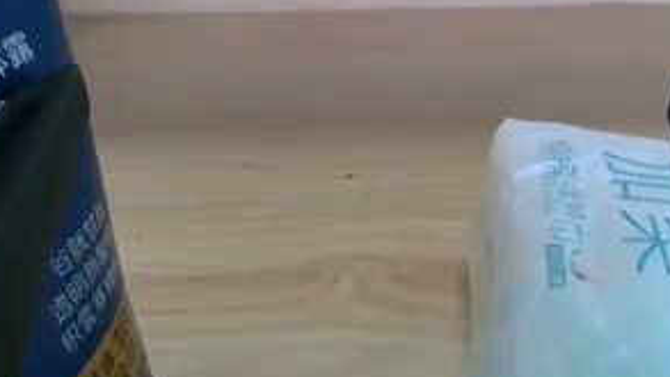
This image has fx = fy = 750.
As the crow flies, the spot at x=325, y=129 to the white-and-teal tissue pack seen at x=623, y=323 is 0.182 m.
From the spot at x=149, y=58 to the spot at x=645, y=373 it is 0.278 m.
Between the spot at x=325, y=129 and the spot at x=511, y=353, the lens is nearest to the spot at x=511, y=353.
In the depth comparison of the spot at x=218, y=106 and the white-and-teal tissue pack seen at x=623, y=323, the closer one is the white-and-teal tissue pack seen at x=623, y=323.
